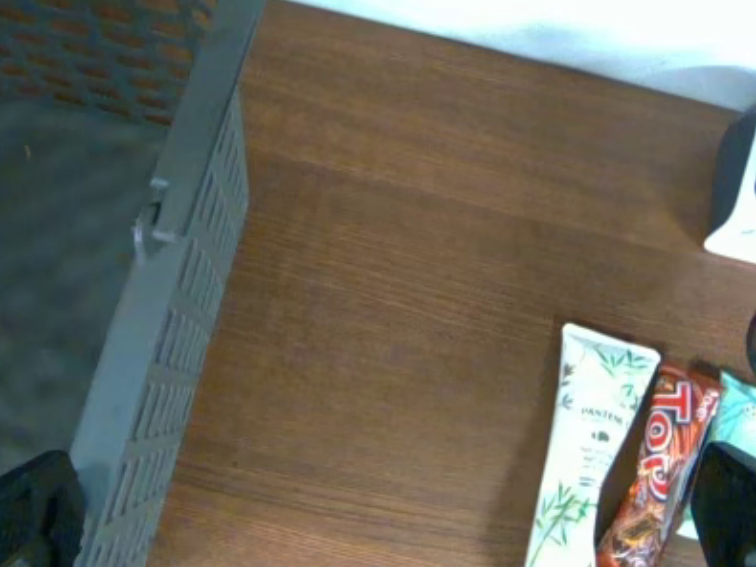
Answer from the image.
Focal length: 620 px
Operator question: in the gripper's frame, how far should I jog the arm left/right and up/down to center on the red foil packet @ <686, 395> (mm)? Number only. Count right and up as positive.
[223, -227]

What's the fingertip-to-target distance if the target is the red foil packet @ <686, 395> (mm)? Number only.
445

